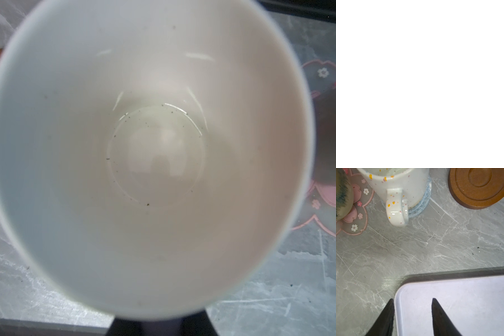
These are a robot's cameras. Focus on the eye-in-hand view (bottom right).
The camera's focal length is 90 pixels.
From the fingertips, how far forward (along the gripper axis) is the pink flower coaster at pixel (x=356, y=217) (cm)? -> Roughly 14.7 cm ahead of the tips.
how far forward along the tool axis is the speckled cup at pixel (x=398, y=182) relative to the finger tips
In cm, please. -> That'd be 5.4 cm.
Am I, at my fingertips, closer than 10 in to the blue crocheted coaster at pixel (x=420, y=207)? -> yes
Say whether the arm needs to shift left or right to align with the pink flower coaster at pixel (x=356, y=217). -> left
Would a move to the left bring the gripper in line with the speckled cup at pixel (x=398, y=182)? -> yes
